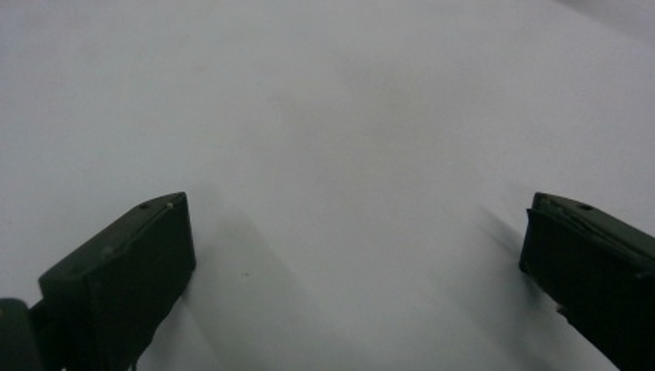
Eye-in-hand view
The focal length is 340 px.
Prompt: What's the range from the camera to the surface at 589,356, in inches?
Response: 3 inches

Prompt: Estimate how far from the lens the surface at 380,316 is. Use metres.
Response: 0.09 metres

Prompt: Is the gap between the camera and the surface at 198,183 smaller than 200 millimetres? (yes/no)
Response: yes

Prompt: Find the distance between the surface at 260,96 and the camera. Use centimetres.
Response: 12 centimetres

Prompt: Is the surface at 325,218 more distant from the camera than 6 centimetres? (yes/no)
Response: yes

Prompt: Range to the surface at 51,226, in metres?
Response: 0.10 metres

